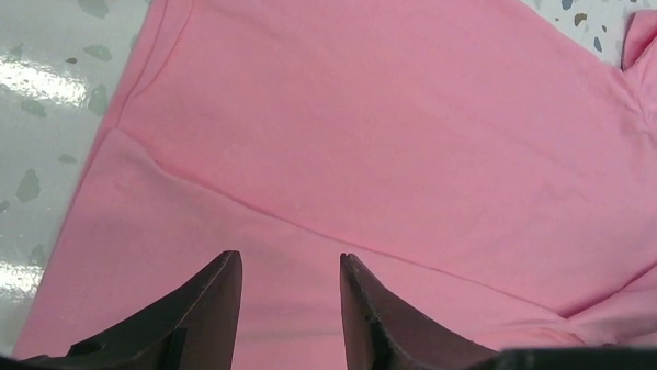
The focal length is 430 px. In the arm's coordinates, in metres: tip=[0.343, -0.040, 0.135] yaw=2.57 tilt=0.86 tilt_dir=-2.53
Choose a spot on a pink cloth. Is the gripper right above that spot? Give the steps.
Pink cloth: pixel (333, 91)
Where the gripper would land: (215, 216)
Gap right in the image ~ 0.081 m
Gap up in the image ~ 0.082 m
Image right, in the arm's axes = (cos(yaw), sin(yaw)) = (cos(2.57), sin(2.57)) = (-0.841, 0.541)
Image up, in the arm's axes = (-sin(yaw), cos(yaw)) = (-0.541, -0.841)
Move = gap right * image right + gap up * image up = 0.081 * (-0.841, 0.541) + 0.082 * (-0.541, -0.841) = (-0.112, -0.025) m
Target = tip + move = (0.343, -0.040) + (-0.112, -0.025) = (0.231, -0.065) m
Distance to move = sqrt((-0.112)**2 + (-0.025)**2) = 0.115 m
Lined up (within 0.02 m)? 0.115 >= 0.02, so no
